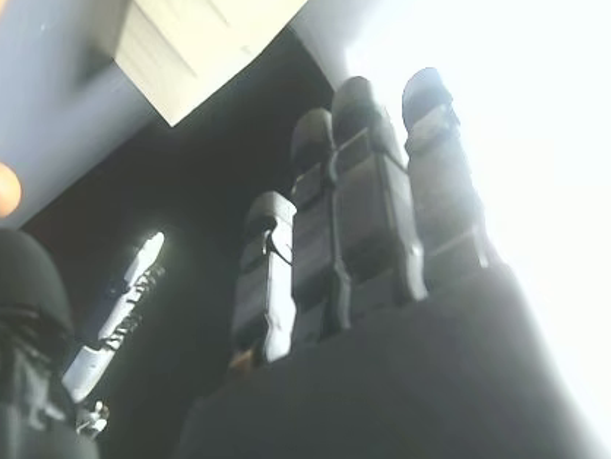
Input: Let me know the depth of point 95,358. Roughly is fine.
Output: It's 492 mm away.
Input: From the viewpoint of this shot, is point 72,215 under 2000 mm away?
Output: Yep.
Input: depth from camera for point 100,331
Roughly is fine.
Output: Maybe 484 mm.
Input: Can you tell if point 53,218 is more than 400 mm away from the camera?
Output: Yep.
Input: What's the depth to point 108,225? Roughly is fine.
Output: I'd say 934 mm.
Input: If I'm looking through this camera, how far away is point 157,214? Roughly is fine.
Output: The camera is 938 mm from point 157,214.
